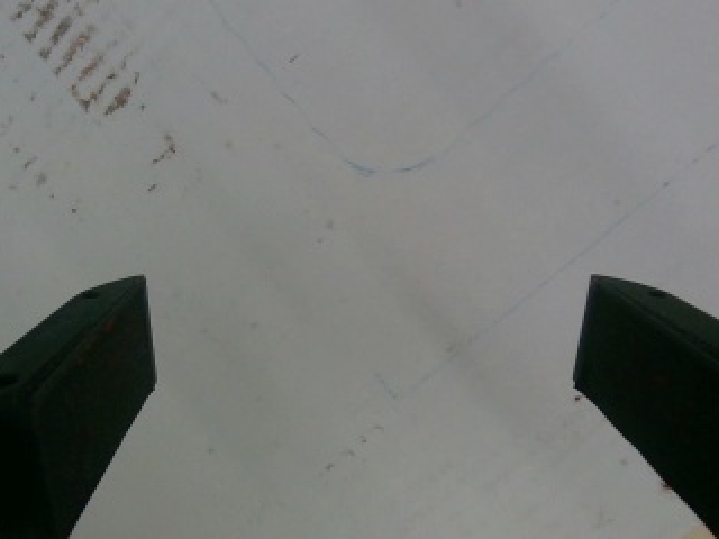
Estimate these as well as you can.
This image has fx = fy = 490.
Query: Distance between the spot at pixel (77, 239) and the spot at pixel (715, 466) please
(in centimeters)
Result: about 24.4 centimetres
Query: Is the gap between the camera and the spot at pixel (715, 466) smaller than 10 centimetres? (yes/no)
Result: yes
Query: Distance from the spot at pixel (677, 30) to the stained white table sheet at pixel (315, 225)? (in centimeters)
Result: about 16.8 centimetres
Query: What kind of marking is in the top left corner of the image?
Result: A row of short brownish streaks
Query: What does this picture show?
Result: Two dark gripper fingers are held open over a pale, stained surface with thin blue lines and brownish marks on it.
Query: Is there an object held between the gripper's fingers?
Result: No, nothing is held.
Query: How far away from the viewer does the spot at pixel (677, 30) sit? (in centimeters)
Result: about 20.8 centimetres
